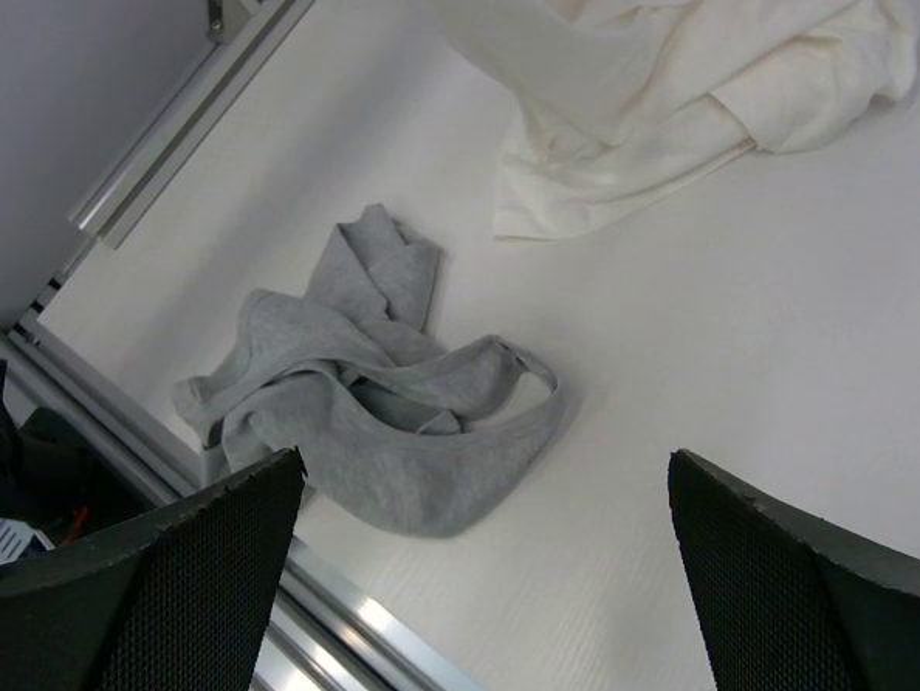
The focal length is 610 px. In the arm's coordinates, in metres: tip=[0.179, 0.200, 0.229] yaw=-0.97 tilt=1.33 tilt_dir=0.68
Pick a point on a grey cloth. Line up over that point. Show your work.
Grey cloth: pixel (335, 372)
Going straight down, the gripper lands at: (614, 575)
Error right in the image ≈ -0.156 m
Error up in the image ≈ 0.121 m
Image right, in the arm's axes = (cos(yaw), sin(yaw)) = (cos(-0.97), sin(-0.97)) = (0.565, -0.825)
Image up, in the arm's axes = (-sin(yaw), cos(yaw)) = (0.825, 0.565)
Move = error right · image right + error up · image up = -0.156 · (0.565, -0.825) + 0.121 · (0.825, 0.565) = (0.012, 0.197) m
New position = tip + move = (0.179, 0.200) + (0.012, 0.197) = (0.191, 0.397) m
Length of the move = √(0.012² + 0.197²) = 0.197 m
Lined up to begin with (within 0.02 m)? 0.197 ≥ 0.02, so no
